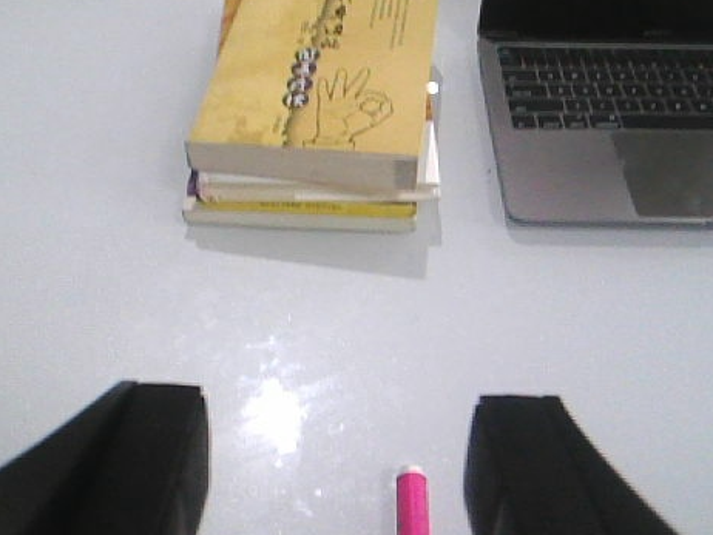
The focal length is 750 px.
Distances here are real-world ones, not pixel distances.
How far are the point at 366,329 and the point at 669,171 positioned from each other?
24.6 centimetres

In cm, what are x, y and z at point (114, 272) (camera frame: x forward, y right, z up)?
(47.4, -15.2, -0.3)

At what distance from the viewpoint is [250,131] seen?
46.6 cm

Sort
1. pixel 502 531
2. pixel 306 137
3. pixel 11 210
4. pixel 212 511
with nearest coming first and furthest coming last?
pixel 502 531, pixel 212 511, pixel 306 137, pixel 11 210

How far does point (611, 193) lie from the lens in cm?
51.6

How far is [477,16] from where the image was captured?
0.664 metres

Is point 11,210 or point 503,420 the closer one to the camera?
point 503,420

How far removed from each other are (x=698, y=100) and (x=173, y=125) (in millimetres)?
395

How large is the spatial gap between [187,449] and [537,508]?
45mm

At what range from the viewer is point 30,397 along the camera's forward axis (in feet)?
1.372

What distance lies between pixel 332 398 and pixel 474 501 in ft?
1.057

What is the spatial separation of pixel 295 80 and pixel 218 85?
0.166ft

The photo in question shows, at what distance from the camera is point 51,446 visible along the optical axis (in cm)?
9.0

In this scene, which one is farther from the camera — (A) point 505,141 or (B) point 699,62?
(B) point 699,62

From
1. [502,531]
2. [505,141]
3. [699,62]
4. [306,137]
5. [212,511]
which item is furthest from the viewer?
[699,62]

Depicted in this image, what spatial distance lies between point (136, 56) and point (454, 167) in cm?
27.5

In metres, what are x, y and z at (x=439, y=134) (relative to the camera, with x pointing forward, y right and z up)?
(0.565, 0.061, 0.099)

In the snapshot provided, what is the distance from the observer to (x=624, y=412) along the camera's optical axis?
42.4 centimetres

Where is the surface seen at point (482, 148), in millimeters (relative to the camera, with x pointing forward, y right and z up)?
(556, 92, 87)

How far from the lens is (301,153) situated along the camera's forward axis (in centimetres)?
45.9

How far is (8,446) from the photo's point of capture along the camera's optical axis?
0.400m

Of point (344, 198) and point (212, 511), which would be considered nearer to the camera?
point (212, 511)

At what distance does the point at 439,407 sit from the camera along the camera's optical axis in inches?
16.65
